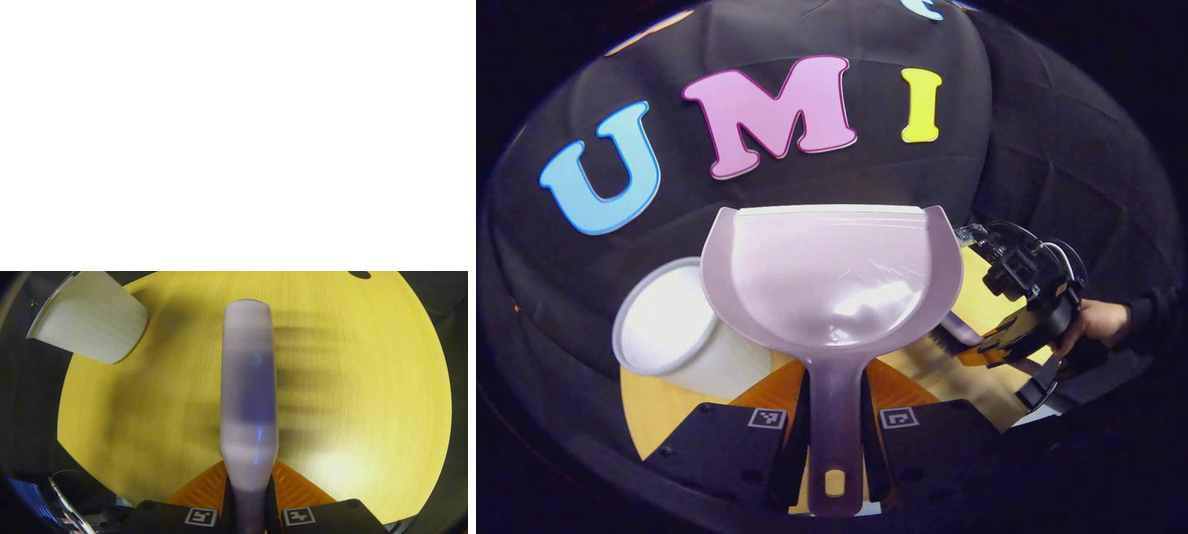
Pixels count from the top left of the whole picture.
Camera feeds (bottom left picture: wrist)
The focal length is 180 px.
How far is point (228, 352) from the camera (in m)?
0.105
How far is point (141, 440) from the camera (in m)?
0.202
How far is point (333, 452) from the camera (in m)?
0.145
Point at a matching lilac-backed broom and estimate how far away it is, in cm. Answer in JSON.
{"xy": [248, 382], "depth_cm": 10.0}
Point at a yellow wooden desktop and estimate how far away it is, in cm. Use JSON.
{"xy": [368, 370], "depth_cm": 14.9}
